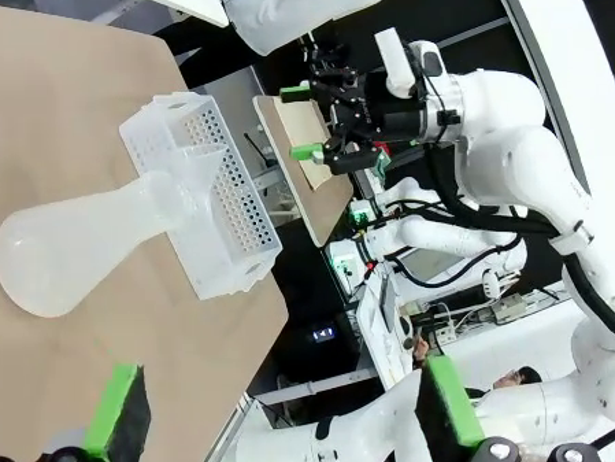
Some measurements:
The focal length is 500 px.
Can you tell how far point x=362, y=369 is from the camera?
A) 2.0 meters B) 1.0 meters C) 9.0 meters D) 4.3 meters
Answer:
A)
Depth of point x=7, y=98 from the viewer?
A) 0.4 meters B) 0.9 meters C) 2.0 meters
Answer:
A)
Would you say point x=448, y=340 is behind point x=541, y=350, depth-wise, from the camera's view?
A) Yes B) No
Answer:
A)
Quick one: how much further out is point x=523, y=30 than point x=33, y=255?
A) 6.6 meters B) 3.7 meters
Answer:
B)
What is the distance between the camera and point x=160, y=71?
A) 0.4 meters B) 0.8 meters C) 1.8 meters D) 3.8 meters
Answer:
B)
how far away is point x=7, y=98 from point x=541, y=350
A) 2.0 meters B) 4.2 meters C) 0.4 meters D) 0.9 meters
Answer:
B)
